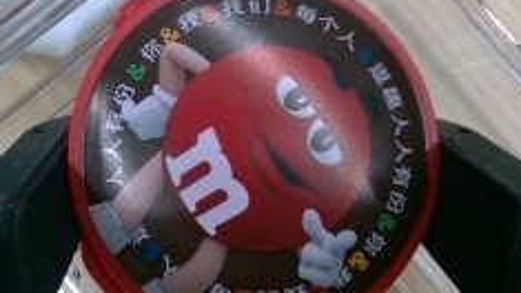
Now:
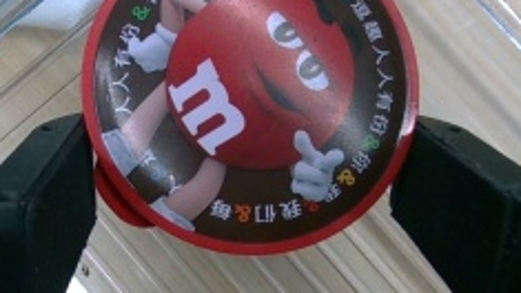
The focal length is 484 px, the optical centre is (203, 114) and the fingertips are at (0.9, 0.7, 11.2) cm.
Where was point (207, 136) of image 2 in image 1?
[207, 214]
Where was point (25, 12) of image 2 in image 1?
[22, 47]
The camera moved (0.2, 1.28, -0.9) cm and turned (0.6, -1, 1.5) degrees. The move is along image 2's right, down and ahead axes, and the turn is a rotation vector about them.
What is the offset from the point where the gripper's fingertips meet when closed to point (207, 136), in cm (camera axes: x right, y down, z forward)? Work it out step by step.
In image 1: (207, 214)
Lens distortion: small
Corrected for the turn = (207, 214) rotated by (-0.6, 1, -1.5) degrees = (218, 219)
Disparity in y = 219 - 136 = 83 px
Pixels from centre = 219 - 114 = 105 px
Depth = (focal length · move down - pixels from centre · move ahead) / disparity = (484 · 1.28 - 105 · (-0.9)) / 83 = (619.52 - (-94.5)) / 83 = 714.02 / 83 = 8.6 cm
Right of the camera = (x - centre x) · depth / focal length = (207 - 203) · 8.6 / 484 = 0.1 cm
Down from the camera = (y - centre y) · depth / focal length = (136 - 114) · 8.6 / 484 = 0.4 cm
Offset = (right, down, depth) - fingertips = (0.1, 0.4, 8.6) - (0.9, 0.7, 11.2) = (-0.8, -0.3, -2.6) cm
Would the fingertips close on that exact spot? maybe
